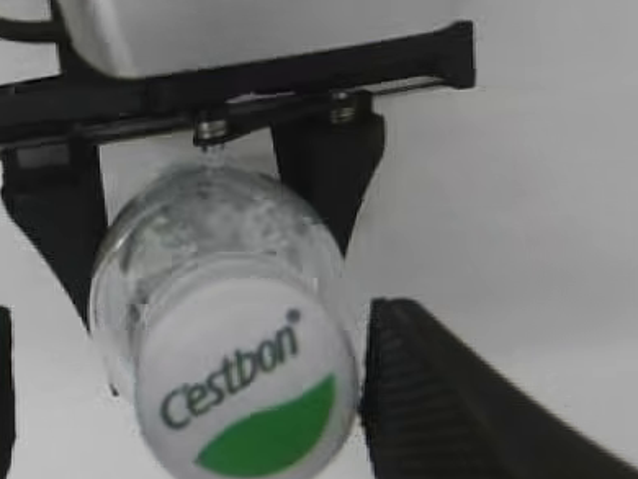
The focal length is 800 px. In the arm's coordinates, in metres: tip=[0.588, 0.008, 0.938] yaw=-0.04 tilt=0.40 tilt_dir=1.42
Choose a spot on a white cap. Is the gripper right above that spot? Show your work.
White cap: at (247, 398)
Going straight down, the gripper lands at: (194, 364)
Gap right in the picture ≈ 0.007 m
Gap up in the picture ≈ -0.002 m
Picture right, in the arm's axes = (cos(yaw), sin(yaw)) = (cos(-0.04), sin(-0.04)) = (0.999, -0.040)
Picture up, in the arm's axes = (-sin(yaw), cos(yaw)) = (0.040, 0.999)
Move = gap right * picture right + gap up * picture up = 0.007 * (0.999, -0.040) + (-0.002) * (0.040, 0.999) = (0.007, -0.002) m
Target = tip + move = (0.588, 0.008) + (0.007, -0.002) = (0.595, 0.006) m
Length of the move = sqrt(0.007^2 + (-0.002)^2) = 0.007 m
Lined up (within 0.02 m)? 0.007 < 0.02, so yes
